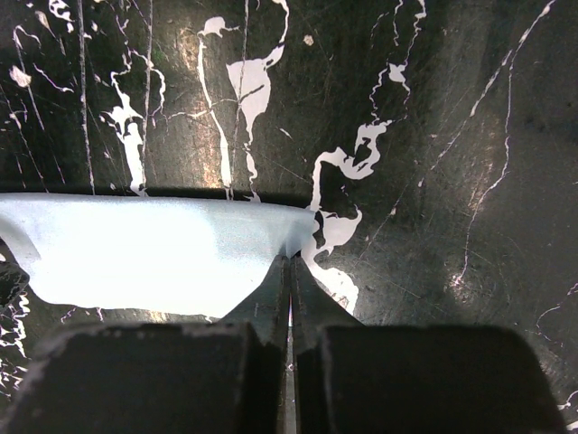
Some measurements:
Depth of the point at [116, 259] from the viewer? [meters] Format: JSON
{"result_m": 0.161}

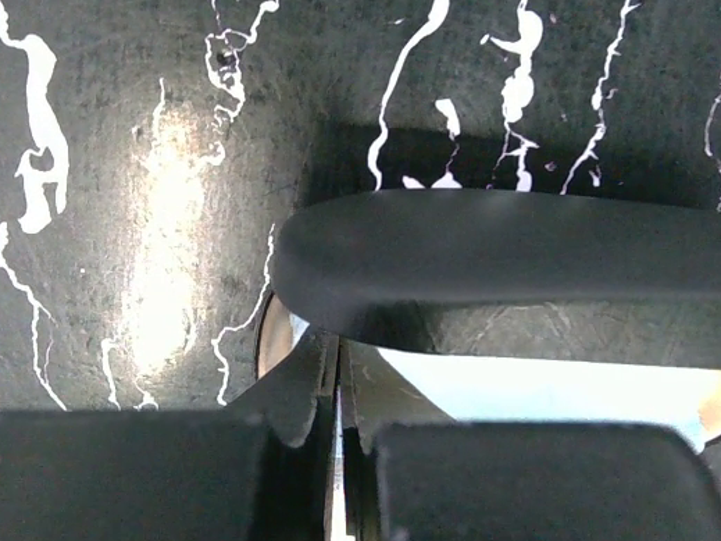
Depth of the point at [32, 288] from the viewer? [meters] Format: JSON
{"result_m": 0.155}

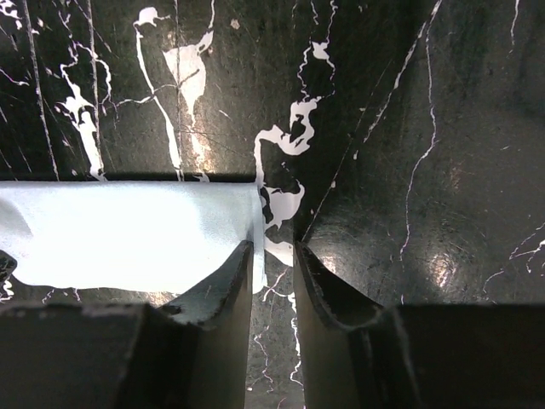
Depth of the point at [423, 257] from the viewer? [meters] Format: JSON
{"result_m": 0.147}

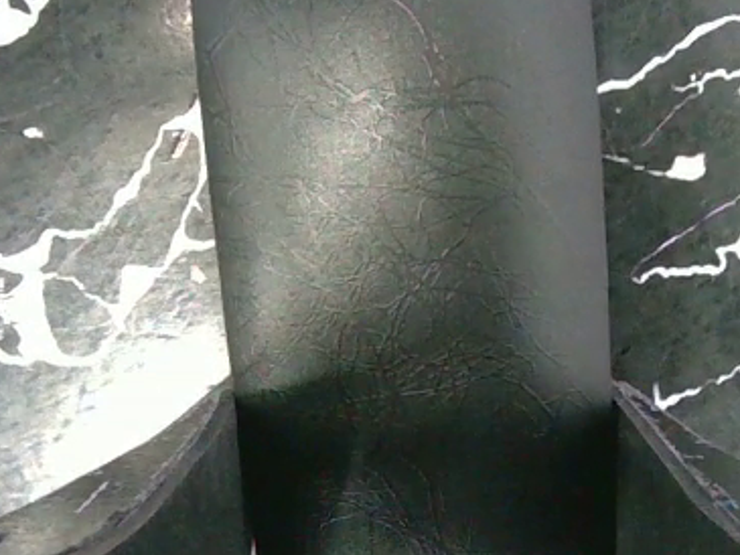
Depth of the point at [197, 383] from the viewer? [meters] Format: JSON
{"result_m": 0.159}

